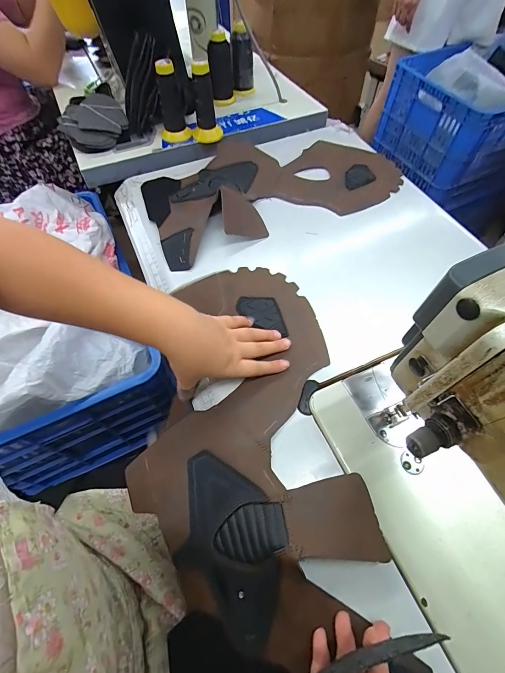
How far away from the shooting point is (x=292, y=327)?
1.442 ft

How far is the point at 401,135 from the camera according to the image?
1.136 m

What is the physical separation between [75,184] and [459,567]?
113.4 cm

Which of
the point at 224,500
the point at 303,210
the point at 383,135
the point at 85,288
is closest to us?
the point at 85,288

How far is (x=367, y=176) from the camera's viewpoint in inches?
23.14

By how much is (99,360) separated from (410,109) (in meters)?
1.254

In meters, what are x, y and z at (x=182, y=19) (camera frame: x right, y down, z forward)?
(-0.211, -0.961, 0.975)

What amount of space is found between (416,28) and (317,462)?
1.458 m

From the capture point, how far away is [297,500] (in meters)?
0.326

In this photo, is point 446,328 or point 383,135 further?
point 383,135

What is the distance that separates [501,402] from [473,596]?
0.758 ft

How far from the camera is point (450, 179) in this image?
3.551 ft

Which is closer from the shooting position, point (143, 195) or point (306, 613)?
point (306, 613)

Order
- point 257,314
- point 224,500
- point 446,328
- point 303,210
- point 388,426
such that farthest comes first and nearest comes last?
1. point 303,210
2. point 257,314
3. point 388,426
4. point 224,500
5. point 446,328

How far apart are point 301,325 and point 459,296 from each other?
0.844 ft

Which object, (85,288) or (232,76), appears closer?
(85,288)

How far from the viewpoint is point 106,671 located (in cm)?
25.1

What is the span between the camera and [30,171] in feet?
2.799

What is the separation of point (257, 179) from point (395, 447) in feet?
1.579

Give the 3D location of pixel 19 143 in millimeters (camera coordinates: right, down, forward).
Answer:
(-593, -493, 818)

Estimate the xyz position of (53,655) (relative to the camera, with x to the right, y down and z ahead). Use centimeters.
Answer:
(-12.3, 19.8, 20.0)

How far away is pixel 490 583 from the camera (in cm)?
29.9

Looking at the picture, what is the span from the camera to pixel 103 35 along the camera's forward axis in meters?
0.698
